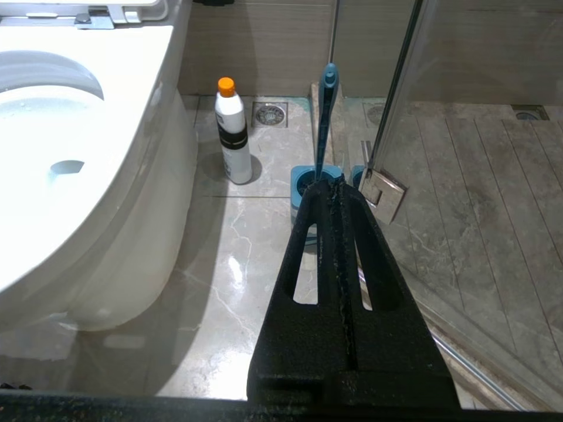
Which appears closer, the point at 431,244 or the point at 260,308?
the point at 431,244

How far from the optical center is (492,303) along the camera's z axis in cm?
56.2

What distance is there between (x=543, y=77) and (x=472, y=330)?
0.494 metres

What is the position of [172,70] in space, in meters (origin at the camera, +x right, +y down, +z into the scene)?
(-0.170, -0.222, 0.602)

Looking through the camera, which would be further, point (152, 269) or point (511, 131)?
point (152, 269)

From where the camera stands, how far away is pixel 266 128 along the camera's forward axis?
1.057 meters

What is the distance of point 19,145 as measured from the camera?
25.78 inches

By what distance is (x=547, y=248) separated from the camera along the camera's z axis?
427 mm

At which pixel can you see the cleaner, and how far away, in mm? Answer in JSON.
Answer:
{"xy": [233, 132], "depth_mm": 800}

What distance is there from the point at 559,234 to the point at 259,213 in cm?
62.0

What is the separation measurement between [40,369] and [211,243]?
0.397 m

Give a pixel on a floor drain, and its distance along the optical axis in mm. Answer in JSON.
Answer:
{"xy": [270, 115], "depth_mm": 1086}

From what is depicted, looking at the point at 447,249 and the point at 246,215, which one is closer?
the point at 447,249

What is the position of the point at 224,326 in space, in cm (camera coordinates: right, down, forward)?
(-11.4, 23.3, 76.7)

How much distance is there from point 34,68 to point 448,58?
0.607 m

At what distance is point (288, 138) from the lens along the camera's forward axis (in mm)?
1041

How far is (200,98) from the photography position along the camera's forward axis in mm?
1127

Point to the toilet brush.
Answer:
[325,117]

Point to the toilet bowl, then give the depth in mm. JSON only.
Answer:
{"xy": [6, 194], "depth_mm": 634}

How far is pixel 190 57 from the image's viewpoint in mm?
1021

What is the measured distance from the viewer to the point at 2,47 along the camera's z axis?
23.28 inches
